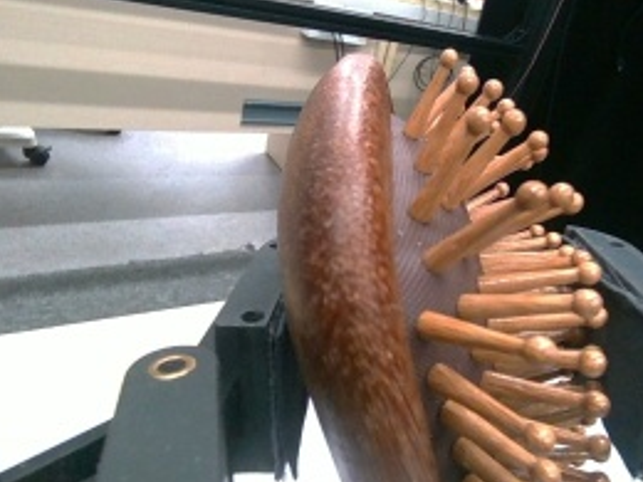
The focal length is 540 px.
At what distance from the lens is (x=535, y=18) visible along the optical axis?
1198mm

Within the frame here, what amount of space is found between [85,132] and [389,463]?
207.3 centimetres

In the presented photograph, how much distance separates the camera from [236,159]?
6.561 ft

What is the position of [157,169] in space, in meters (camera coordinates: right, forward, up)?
(-0.525, 1.813, 0.233)

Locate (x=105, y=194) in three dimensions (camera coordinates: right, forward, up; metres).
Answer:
(-0.615, 1.626, 0.136)

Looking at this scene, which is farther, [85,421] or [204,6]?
[204,6]

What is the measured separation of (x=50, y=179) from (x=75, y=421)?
1.51 meters

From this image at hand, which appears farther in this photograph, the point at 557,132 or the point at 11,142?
the point at 11,142

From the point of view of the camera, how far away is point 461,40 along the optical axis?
114.4cm

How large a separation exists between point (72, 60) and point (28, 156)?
2.078 feet

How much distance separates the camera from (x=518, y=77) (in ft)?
4.08

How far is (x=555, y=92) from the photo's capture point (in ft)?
4.21

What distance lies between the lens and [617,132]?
4.121 feet

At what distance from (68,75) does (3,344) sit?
988 mm

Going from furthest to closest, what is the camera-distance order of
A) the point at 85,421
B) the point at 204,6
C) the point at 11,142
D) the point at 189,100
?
1. the point at 11,142
2. the point at 189,100
3. the point at 204,6
4. the point at 85,421

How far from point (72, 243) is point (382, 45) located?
938mm

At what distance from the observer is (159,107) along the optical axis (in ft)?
4.26

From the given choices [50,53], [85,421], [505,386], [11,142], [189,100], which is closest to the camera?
[505,386]

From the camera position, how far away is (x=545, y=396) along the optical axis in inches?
3.07

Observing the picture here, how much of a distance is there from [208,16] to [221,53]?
0.09 metres

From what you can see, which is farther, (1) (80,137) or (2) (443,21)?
(1) (80,137)

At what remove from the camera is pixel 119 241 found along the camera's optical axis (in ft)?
4.77

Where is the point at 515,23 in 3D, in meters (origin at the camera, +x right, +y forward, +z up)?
(0.461, 1.222, 0.517)
